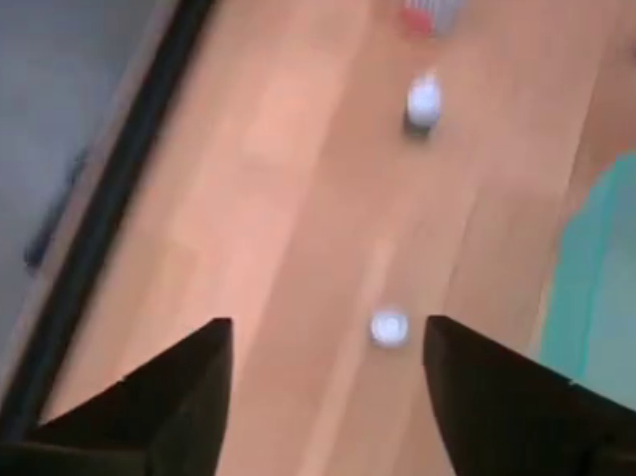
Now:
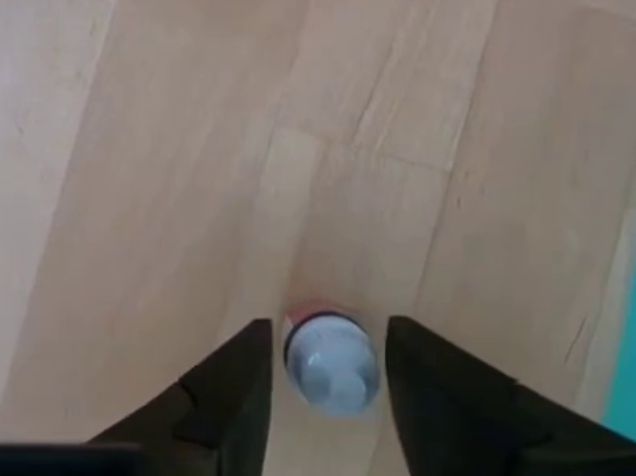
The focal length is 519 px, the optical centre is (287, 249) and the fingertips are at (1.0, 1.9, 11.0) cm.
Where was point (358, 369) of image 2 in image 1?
[404, 332]
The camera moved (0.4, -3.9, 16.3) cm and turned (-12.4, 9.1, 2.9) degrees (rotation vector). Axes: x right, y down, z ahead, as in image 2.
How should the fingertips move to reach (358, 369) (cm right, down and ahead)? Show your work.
In image 1: (404, 332)
Lens distortion: small
With the camera's turn undone = (404, 332) rotated by (12.4, -9.1, -2.9) degrees = (320, 214)
Shift in y = 214 - 369 = -155 px
Pixels from centre = 214 - 249 = -35 px
Depth = (focal length × move down - pixels from centre × move ahead) / shift = (519 × (-3.9) - (-35) × 16.3) / (-155) = (-2024.1 - (-570.5)) / (-155) = -1453.6 / (-155) = 9.4 cm
Right of the camera = (x - centre x) × depth / focal length = (358 - 287) × 9.4 / 519 = 1.3 cm
Down from the camera = (y - centre y) × depth / focal length = (369 - 249) × 9.4 / 519 = 2.2 cm
Offset = (right, down, depth) - fingertips = (1.3, 2.2, 9.4) - (1.0, 1.9, 11.0) = (0.3, 0.3, -1.6) cm
Would closing now pinch that exact spot? yes
